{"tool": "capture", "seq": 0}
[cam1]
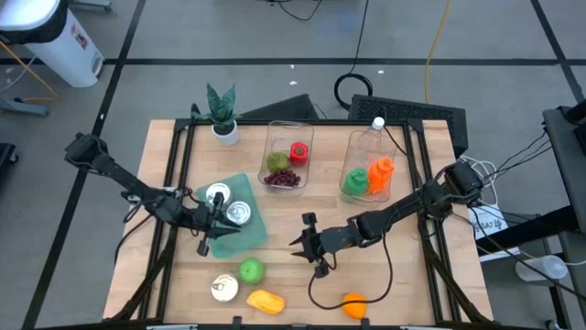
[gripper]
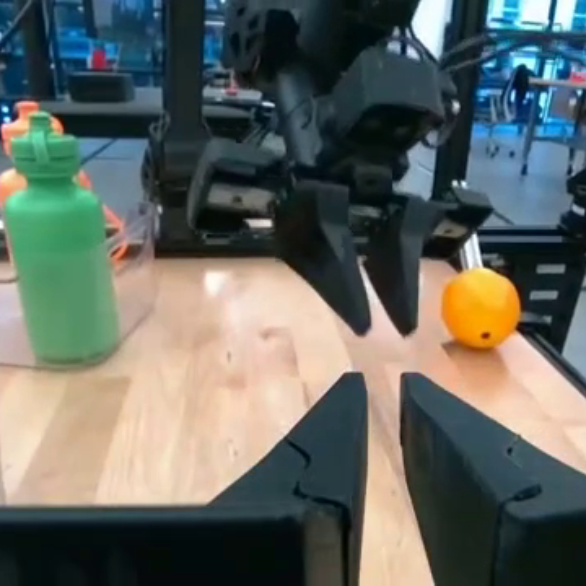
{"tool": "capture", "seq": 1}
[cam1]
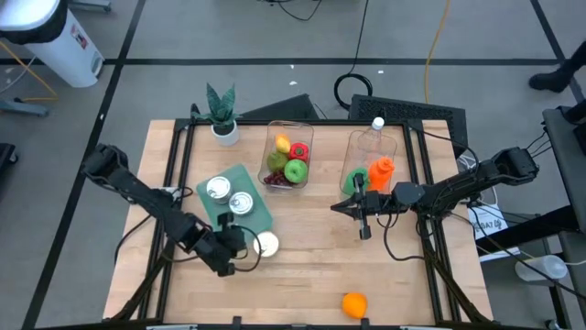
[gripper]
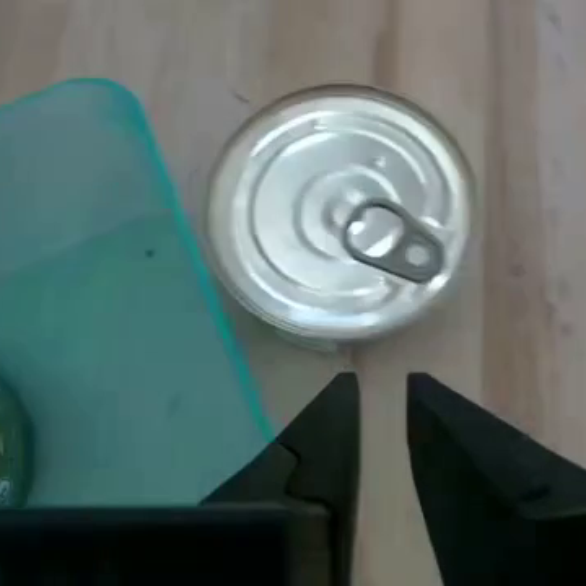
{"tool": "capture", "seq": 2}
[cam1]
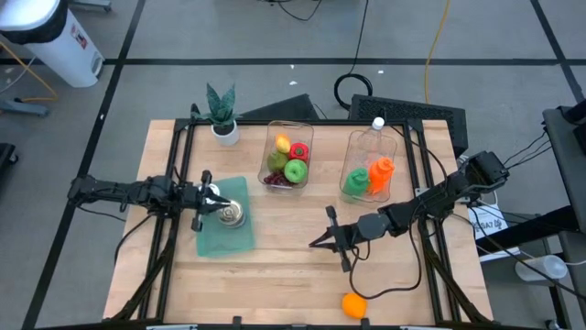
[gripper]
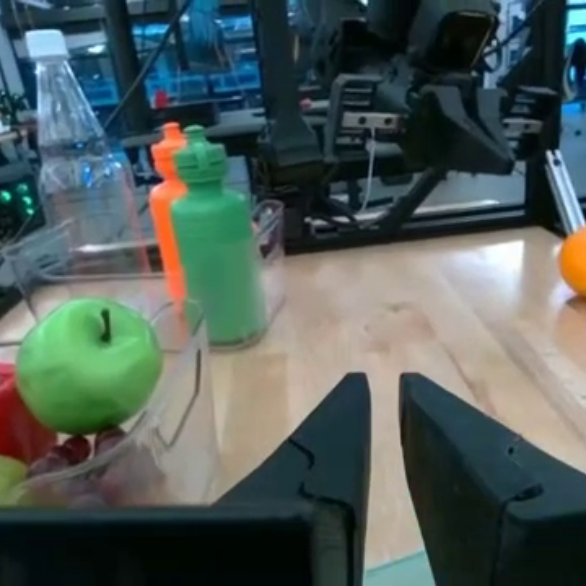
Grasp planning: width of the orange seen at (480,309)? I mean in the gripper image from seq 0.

0.073 metres

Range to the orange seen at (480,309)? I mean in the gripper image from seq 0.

0.495 metres

